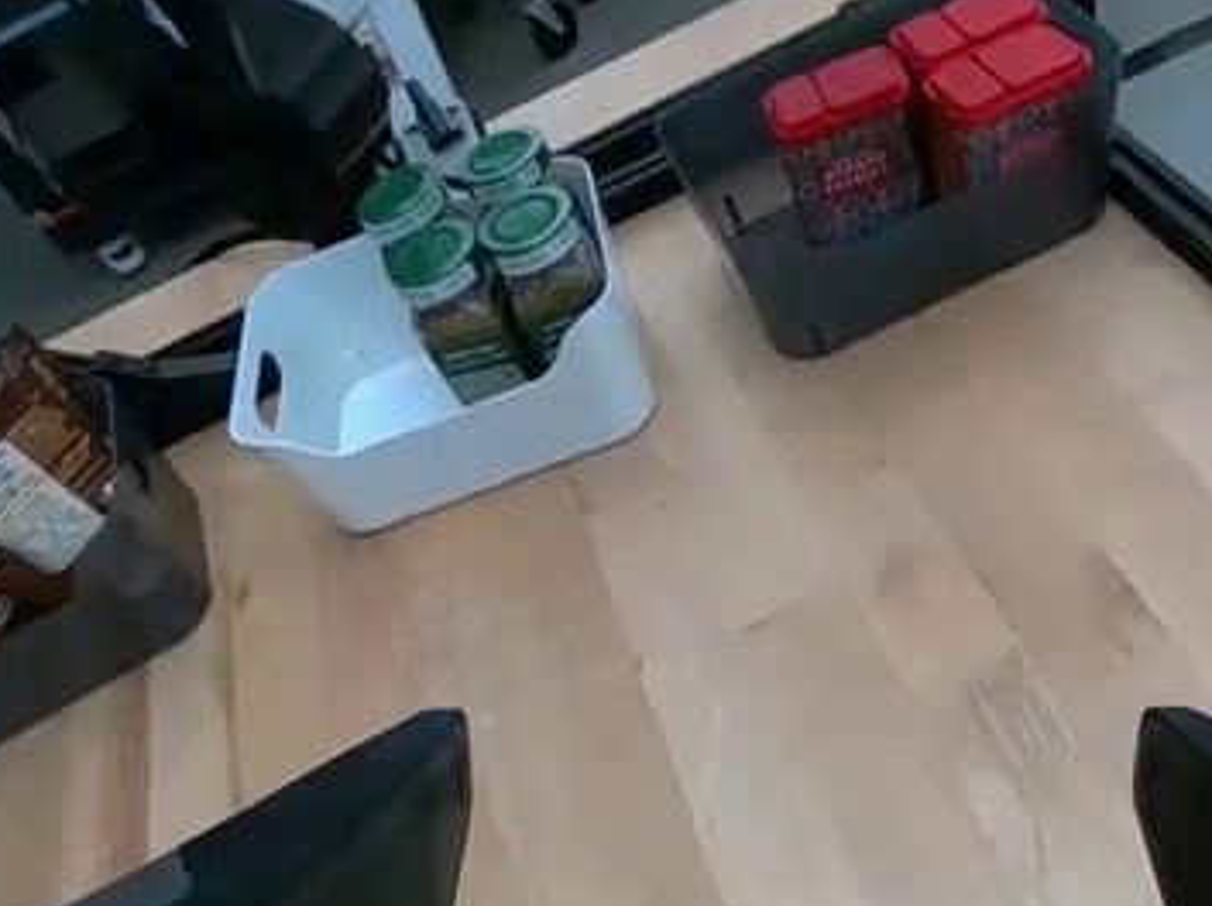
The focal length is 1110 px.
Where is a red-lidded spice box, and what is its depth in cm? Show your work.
Pixel: (836, 111)
Endpoints: (785, 167), (913, 126)
Apparent span = √((913 - 785)² + (167 - 126)²) = 134 px
Physical span ≈ 6.3 cm
Distance = focal length × physical span / apparent span = 1110 × 6.3 / 134 = 52.2 cm
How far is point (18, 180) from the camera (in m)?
2.446
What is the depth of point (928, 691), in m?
0.418
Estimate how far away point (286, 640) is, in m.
0.542
